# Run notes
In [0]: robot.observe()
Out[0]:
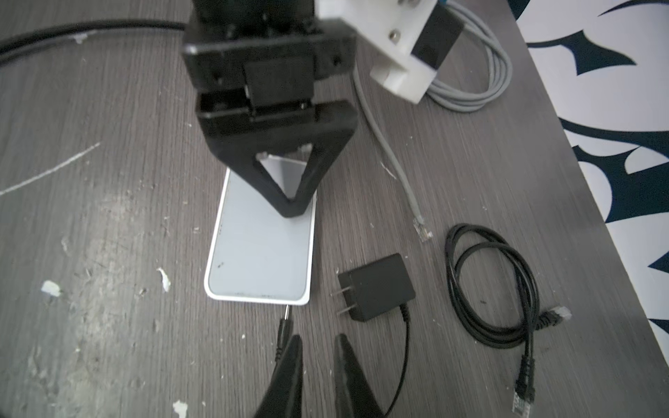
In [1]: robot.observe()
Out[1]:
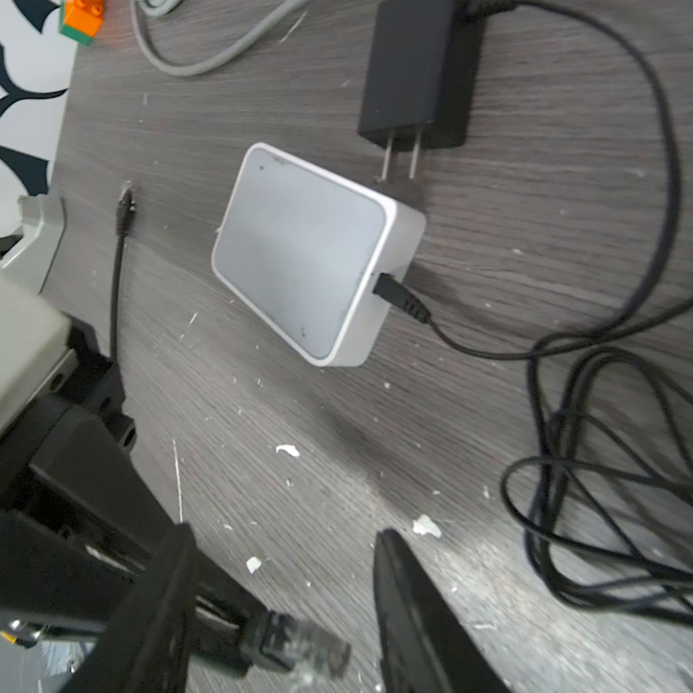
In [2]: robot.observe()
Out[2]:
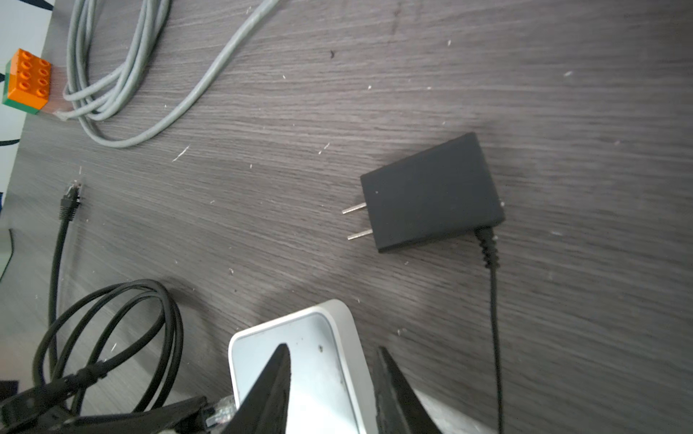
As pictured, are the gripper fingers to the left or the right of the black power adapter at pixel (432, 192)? Left
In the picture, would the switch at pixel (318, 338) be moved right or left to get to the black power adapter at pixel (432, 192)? Right
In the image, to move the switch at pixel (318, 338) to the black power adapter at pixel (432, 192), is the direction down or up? Up
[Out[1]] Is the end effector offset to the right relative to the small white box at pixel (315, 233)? No
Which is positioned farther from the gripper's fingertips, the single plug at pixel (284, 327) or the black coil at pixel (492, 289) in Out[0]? The black coil
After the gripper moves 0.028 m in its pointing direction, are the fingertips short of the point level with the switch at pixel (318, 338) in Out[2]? No
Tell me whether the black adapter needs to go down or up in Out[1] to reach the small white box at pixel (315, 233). Down
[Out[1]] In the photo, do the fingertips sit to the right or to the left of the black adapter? Left
